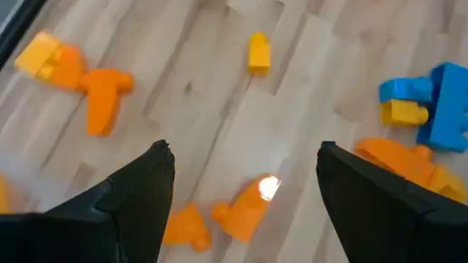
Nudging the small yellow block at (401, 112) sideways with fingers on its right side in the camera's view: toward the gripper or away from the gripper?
toward the gripper
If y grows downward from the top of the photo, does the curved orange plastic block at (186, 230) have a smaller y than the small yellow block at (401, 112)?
no
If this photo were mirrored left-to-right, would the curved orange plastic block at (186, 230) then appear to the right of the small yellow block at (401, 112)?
yes
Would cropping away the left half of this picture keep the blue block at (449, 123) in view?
yes
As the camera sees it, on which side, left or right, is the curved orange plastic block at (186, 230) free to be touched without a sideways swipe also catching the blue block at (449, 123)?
left
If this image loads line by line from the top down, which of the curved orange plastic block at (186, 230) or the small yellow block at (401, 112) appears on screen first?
the small yellow block
